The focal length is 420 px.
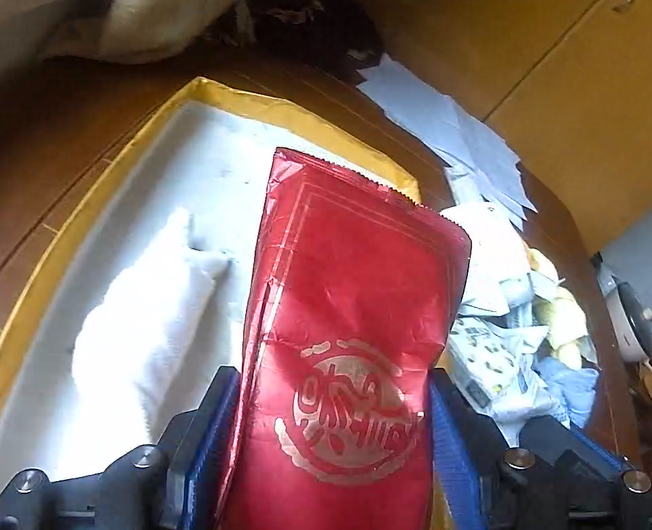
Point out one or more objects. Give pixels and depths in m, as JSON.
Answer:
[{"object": "red foil pouch", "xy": [344, 376], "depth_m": 0.105}]

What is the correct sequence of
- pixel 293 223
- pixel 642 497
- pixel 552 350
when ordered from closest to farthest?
pixel 642 497
pixel 293 223
pixel 552 350

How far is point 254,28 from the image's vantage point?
0.41m

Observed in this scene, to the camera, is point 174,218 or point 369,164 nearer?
point 174,218

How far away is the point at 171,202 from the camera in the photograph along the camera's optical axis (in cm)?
23.3

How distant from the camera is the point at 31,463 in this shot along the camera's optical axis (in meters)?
0.12

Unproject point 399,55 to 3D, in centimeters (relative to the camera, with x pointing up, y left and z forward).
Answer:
(36.6, -12.7, 65.8)

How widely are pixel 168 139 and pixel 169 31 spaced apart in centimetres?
9.6

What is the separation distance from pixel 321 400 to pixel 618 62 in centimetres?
79.6

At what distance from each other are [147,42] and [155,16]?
0.02m

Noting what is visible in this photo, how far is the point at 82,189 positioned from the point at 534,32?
27.77 inches

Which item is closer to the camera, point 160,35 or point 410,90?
point 160,35

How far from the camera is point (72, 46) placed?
0.25m

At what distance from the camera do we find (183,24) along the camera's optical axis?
27.2cm

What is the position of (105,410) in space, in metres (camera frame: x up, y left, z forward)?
(-0.058, 0.088, 0.143)

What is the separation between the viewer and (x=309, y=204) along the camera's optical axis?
0.13 metres

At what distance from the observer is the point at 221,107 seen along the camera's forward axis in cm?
28.2

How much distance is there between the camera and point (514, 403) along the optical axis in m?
0.23
